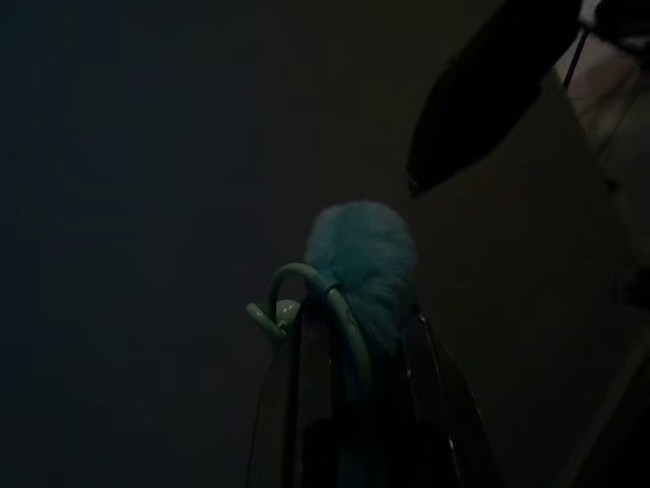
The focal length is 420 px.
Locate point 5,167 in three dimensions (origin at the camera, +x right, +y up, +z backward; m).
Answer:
(-0.179, 0.042, -0.229)

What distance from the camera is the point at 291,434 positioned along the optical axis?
68mm

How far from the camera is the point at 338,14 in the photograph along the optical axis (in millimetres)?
305

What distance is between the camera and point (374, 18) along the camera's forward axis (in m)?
0.320

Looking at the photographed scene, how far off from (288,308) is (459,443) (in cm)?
6.1

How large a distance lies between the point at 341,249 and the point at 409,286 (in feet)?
0.057

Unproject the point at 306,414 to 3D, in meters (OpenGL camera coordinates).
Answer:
(-0.004, -0.029, -0.069)

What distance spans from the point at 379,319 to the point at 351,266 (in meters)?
0.013

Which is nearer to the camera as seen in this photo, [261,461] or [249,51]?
[261,461]

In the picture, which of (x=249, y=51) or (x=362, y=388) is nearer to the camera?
(x=362, y=388)

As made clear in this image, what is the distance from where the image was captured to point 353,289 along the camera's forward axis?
0.089 m

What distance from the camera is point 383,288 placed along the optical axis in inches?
3.48

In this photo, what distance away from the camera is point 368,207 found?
102mm

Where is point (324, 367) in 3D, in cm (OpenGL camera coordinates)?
(-0.1, -2.3, -7.7)

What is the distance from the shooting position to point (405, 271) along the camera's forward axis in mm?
94

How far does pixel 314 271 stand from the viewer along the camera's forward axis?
91 millimetres

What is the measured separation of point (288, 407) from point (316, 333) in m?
0.016

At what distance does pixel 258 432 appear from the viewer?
0.234 ft
